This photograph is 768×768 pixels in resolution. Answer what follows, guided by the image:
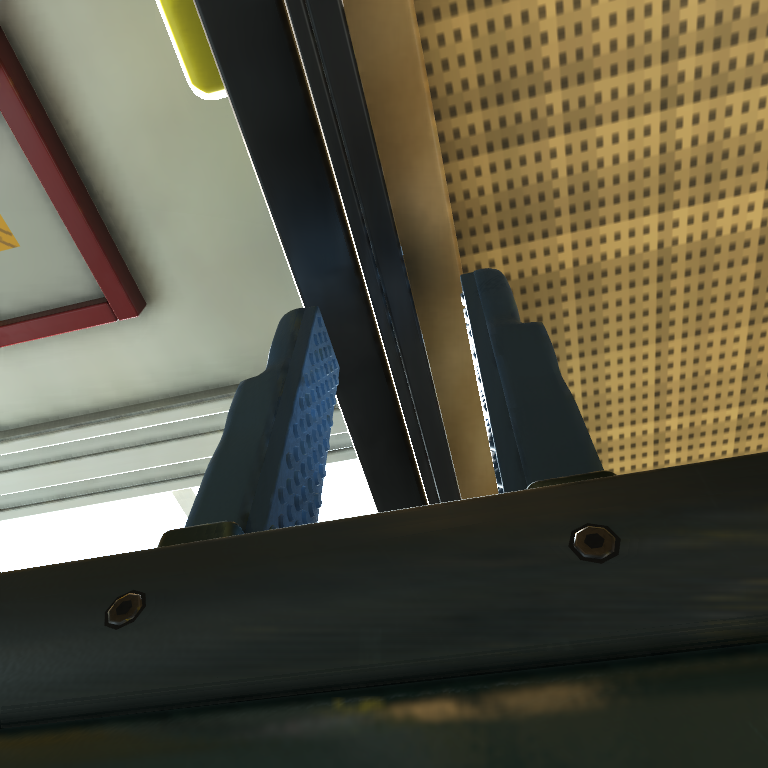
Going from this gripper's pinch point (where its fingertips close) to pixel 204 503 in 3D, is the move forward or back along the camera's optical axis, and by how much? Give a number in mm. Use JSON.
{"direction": "back", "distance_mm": 56}

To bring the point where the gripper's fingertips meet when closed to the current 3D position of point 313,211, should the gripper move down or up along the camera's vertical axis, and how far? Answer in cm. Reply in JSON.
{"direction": "up", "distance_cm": 3.2}

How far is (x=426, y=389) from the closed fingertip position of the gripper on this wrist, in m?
0.026

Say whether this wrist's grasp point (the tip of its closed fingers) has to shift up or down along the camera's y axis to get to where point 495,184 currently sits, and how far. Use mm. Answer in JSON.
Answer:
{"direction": "up", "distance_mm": 38}

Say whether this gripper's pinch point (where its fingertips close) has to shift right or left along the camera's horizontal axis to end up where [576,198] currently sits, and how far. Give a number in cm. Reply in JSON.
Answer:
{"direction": "right", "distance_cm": 4.9}

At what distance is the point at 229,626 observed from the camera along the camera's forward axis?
6.0 centimetres

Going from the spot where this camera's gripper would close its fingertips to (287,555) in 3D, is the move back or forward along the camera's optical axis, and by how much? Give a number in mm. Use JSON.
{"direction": "back", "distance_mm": 86}

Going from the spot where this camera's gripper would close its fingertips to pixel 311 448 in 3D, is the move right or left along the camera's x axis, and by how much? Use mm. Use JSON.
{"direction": "left", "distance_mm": 18}

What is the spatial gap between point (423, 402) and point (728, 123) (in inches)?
4.18

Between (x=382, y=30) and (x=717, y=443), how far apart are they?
0.173m

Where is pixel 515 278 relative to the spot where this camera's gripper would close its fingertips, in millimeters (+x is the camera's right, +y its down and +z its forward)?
(36, -16, 24)

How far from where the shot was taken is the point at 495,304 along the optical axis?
4.97 inches

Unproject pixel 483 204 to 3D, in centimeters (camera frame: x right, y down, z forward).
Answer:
(2.7, -4.9, 16.3)

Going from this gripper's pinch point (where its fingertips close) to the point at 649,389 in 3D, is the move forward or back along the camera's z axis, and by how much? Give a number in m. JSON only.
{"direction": "forward", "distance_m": 0.046}

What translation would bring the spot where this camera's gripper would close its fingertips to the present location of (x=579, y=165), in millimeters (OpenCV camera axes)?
(48, -42, 5)

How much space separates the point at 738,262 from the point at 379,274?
106mm

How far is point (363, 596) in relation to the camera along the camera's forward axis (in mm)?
59

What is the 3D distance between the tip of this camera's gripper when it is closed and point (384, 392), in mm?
48

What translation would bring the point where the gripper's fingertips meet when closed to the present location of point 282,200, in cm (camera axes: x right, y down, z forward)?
(-3.1, -3.4, 0.9)

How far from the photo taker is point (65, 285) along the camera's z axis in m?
0.647
